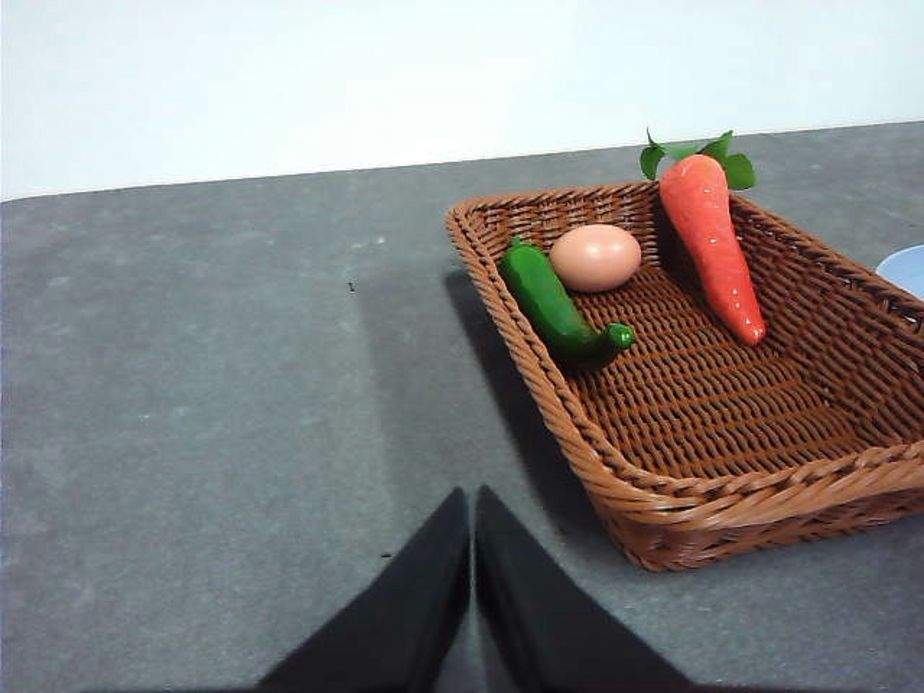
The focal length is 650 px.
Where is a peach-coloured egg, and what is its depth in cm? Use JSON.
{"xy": [594, 257], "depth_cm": 41.1}
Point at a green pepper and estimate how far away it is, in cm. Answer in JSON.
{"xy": [558, 303], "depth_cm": 36.6}
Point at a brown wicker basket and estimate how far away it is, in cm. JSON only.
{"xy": [751, 420], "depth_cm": 31.5}
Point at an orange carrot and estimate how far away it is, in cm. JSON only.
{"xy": [715, 238], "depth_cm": 39.8}
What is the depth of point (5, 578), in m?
0.262
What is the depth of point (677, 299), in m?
0.421
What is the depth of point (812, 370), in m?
0.340
